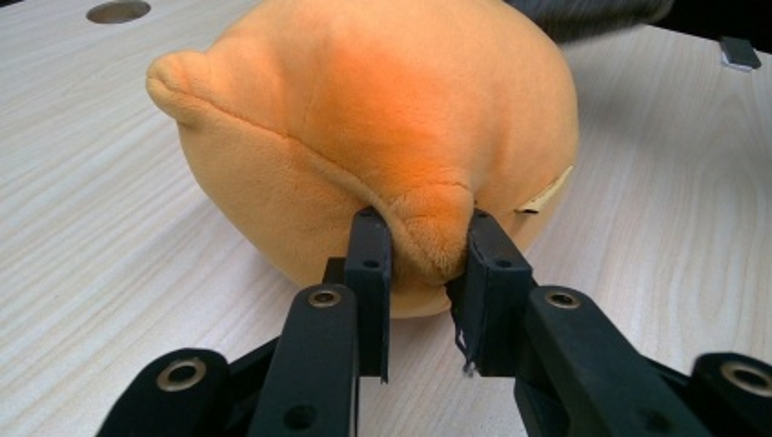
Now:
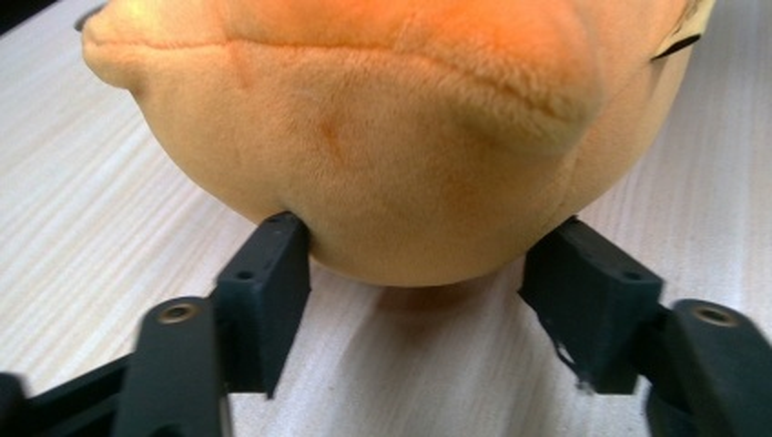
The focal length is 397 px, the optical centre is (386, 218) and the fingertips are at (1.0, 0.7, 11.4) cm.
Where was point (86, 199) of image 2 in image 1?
[80, 180]
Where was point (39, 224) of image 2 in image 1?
[31, 194]
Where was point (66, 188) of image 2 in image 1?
[61, 166]
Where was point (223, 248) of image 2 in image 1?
[202, 246]
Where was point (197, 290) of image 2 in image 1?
[172, 280]
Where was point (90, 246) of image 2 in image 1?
[79, 223]
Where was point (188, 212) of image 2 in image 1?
[174, 209]
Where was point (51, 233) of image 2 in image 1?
[42, 205]
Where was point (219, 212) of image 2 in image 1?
[203, 215]
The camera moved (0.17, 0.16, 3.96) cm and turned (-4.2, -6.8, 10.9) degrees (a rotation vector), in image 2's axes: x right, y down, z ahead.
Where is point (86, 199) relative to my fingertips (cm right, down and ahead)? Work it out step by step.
Same point in image 1: (80, 180)
Lens distortion: small
Corrected for the turn = (80, 180) rotated by (4.2, 6.8, -10.9) degrees = (144, 205)
Shift in x = 144 − 86 = 58 px
Pixels from centre = 144 − 386 = -242 px
Depth = (focal length × move right − pixels from centre × move ahead) / shift = (397 × 0.17 − (-242) × 3.96) / 58 = (67.49 − (-958.32)) / 58 = 1025.81 / 58 = 17.7 cm
Right of the camera ≈ -13.5 cm
Down from the camera ≈ -0.9 cm
From the fingertips = (right, down, depth) − fingertips = (-13.5, -0.9, 17.7) − (1.0, 0.7, 11.4) = (-14.5, -1.6, 6.3) cm
Between the fingers? no
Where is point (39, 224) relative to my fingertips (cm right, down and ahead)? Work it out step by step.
Same point in image 1: (31, 194)
Lens distortion: small
Corrected for the turn = (31, 194) rotated by (4.2, 6.8, -10.9) degrees = (107, 226)
Shift in x = 107 − 39 = 68 px
Pixels from centre = 107 − 386 = -279 px
Depth = (focal length × move right − pixels from centre × move ahead) / shift = (397 × 0.17 − (-279) × 3.96) / 68 = (67.49 − (-1104.84)) / 68 = 1172.33 / 68 = 17.2 cm
Right of the camera ≈ -15.2 cm
Down from the camera ≈ 0.3 cm
From the fingertips = (right, down, depth) − fingertips = (-15.2, 0.3, 17.2) − (1.0, 0.7, 11.4) = (-16.2, -0.4, 5.8) cm
Between the fingers? no
